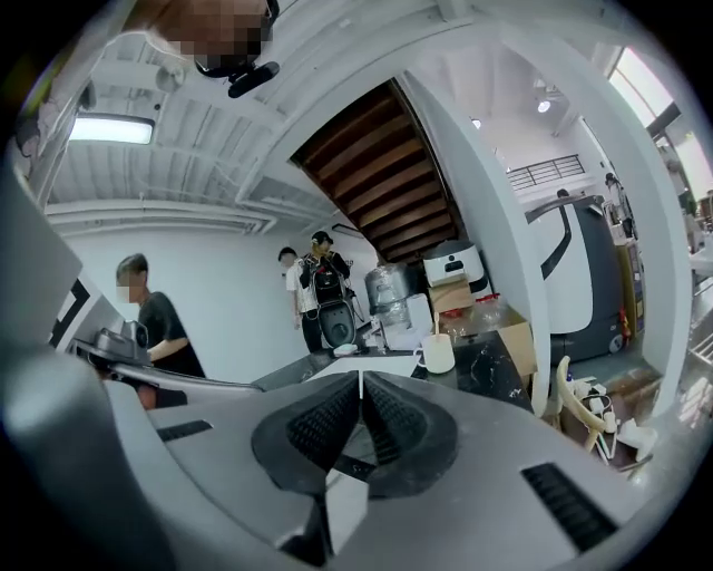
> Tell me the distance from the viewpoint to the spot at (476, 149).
644 millimetres
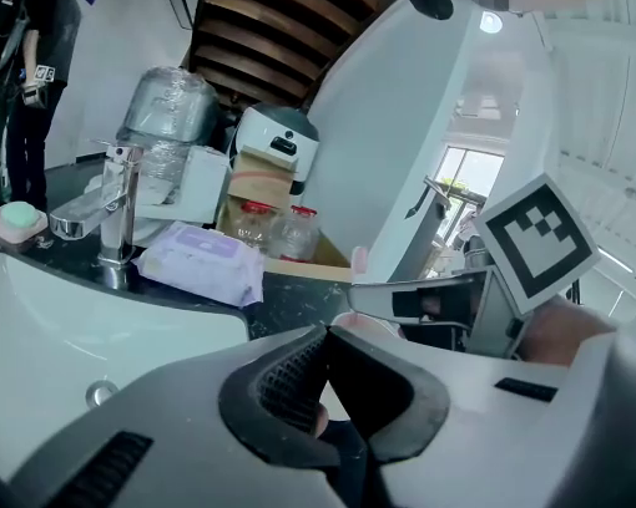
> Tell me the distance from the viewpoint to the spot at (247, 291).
260 millimetres
